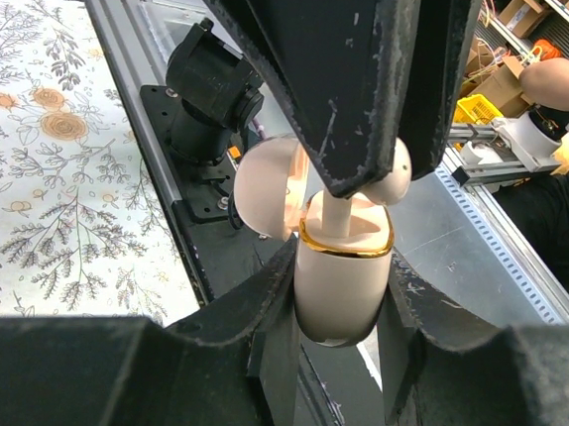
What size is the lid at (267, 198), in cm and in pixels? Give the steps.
Real span ≈ 2.7 cm
Edge pixels: (260, 232), (280, 136)
Apparent span = √((280 - 260)² + (232 - 136)²) = 98 px
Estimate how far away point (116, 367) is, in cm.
3.4
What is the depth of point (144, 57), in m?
0.553
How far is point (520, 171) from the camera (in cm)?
90.3
